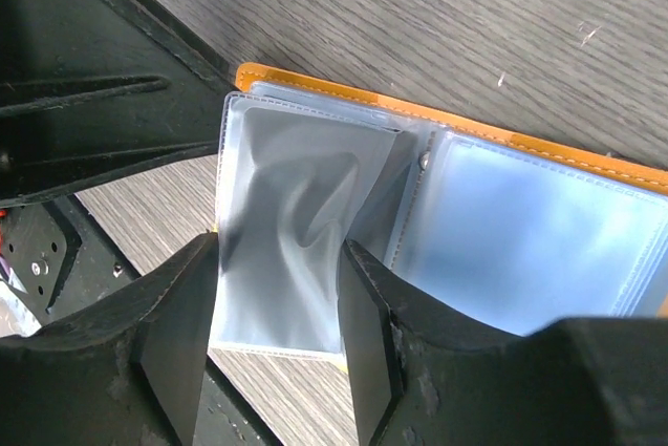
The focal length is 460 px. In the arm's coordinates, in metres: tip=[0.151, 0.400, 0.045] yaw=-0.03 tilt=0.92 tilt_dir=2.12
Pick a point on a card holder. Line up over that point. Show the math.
Card holder: pixel (548, 247)
Going straight down, the gripper lands at: (273, 247)
Error right in the image ≈ 0.077 m
Error up in the image ≈ 0.008 m
Image right, in the arm's axes = (cos(yaw), sin(yaw)) = (cos(-0.03), sin(-0.03)) = (1.000, -0.030)
Image up, in the arm's axes = (-sin(yaw), cos(yaw)) = (0.030, 1.000)
Move = error right × image right + error up × image up = 0.077 × (1.000, -0.030) + 0.008 × (0.030, 1.000) = (0.077, 0.006) m
New position = tip + move = (0.151, 0.400) + (0.077, 0.006) = (0.228, 0.406) m
Distance to move = √(0.077² + 0.006²) = 0.077 m
Already lined up (within 0.02 m)? 0.077 ≥ 0.02, so no
